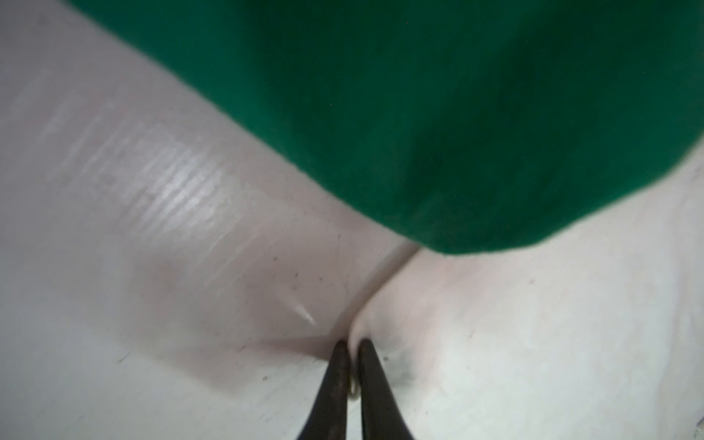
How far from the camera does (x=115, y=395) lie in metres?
0.078

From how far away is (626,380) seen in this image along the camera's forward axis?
170 millimetres

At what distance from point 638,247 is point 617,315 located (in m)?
0.042

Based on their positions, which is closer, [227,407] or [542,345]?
[227,407]

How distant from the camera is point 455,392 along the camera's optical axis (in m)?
0.124

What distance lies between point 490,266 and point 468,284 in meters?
0.011

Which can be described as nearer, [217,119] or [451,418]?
[217,119]

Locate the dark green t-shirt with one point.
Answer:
(418, 114)

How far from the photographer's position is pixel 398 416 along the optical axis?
0.202 ft

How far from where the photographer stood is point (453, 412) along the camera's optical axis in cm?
13.0

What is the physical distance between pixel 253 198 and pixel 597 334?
192mm

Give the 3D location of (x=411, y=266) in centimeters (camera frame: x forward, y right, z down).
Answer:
(9.1, 2.1, 1.7)

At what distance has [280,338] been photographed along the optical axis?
87 millimetres

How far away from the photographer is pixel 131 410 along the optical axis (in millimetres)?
81

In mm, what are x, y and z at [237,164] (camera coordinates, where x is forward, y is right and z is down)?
(65, -31, -13)

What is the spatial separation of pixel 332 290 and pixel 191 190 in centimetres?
5.1

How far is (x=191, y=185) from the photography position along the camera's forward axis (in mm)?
63

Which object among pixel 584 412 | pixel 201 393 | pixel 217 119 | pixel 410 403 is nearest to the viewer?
pixel 217 119
